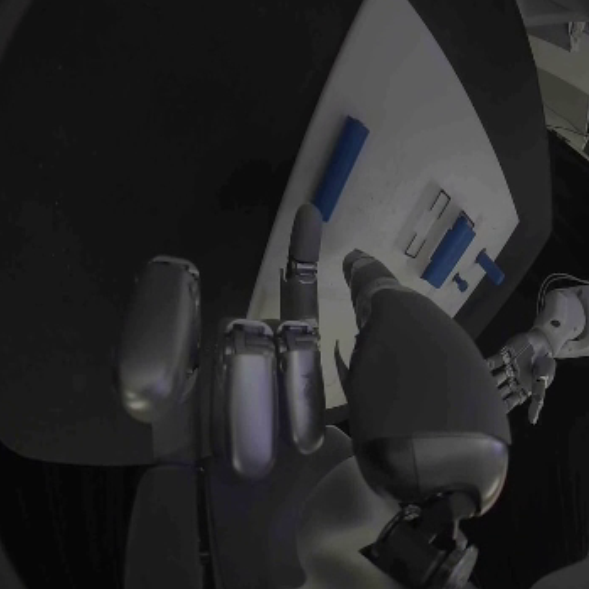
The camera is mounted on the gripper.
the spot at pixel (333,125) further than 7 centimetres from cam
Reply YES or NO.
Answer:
YES
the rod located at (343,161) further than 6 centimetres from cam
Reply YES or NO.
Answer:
YES
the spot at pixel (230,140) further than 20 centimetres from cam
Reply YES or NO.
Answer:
NO
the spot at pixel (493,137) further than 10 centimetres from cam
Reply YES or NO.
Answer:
YES
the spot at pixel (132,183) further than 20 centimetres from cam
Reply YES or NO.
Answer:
NO
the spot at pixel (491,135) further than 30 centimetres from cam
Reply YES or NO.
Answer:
NO
